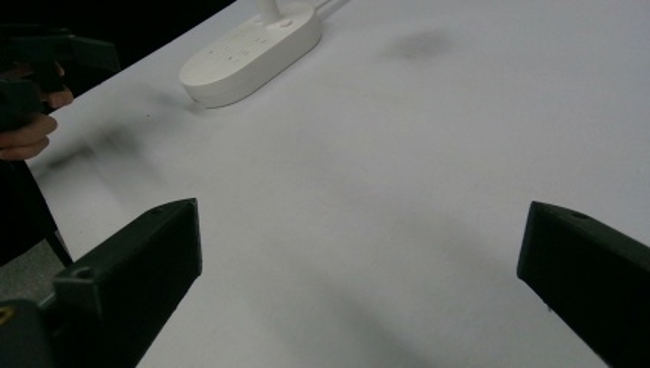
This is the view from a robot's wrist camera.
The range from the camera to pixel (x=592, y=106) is 21.2 centimeters.
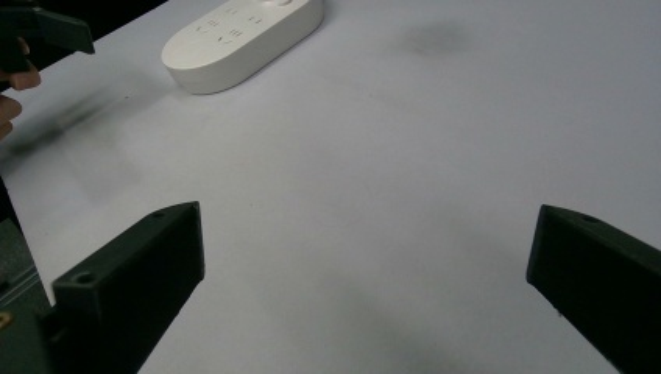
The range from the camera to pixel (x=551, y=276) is 8.5 centimeters.
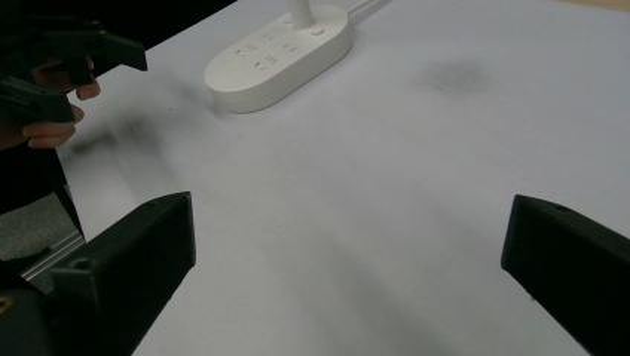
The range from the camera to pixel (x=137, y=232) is 7.0 centimeters.
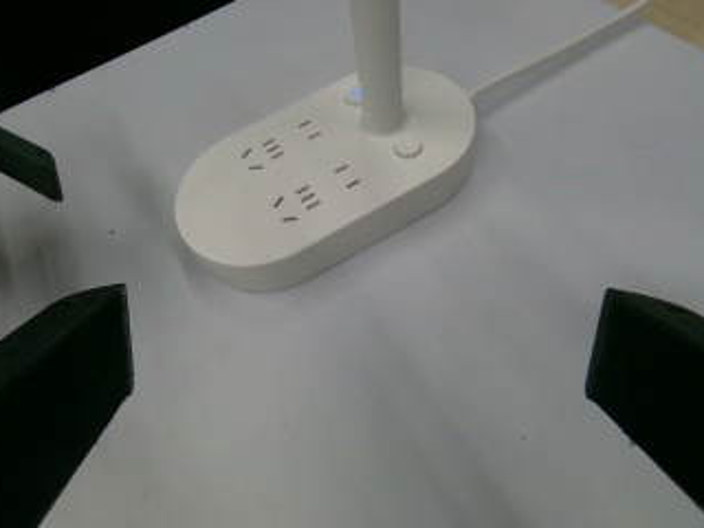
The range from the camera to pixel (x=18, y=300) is 27.8 centimeters.
